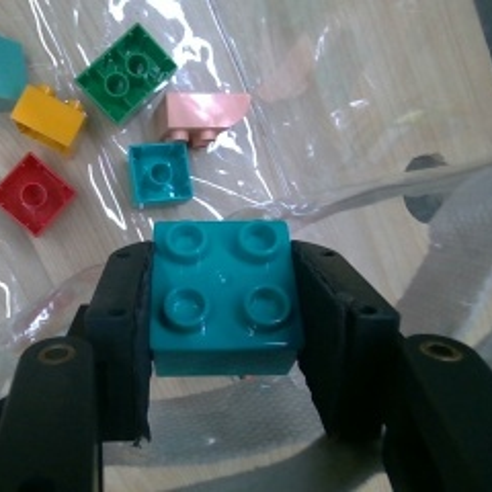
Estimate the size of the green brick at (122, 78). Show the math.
Real size ~ 4.6 cm
Opposite edges: (97, 104), (158, 43)
Apparent size = sqrt((158 - 97)**2 + (104 - 43)**2) = 86 px
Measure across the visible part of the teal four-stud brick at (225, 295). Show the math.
Real size ~ 3.7 cm
Opposite edges: (225, 222), (225, 374)
Apparent size = 374 - 222 = 152 px
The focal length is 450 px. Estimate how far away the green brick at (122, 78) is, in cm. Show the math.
Distance from the camera = focal length * real size / apparent size = 450 * 4.6 / 86 = 24.1 cm
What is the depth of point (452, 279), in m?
0.108
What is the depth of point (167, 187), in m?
0.248
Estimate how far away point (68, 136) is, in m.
0.220
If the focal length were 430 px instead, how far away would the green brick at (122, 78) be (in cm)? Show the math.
Distance from the camera = focal length * real size / apparent size = 430 * 4.6 / 86 = 23.0 cm
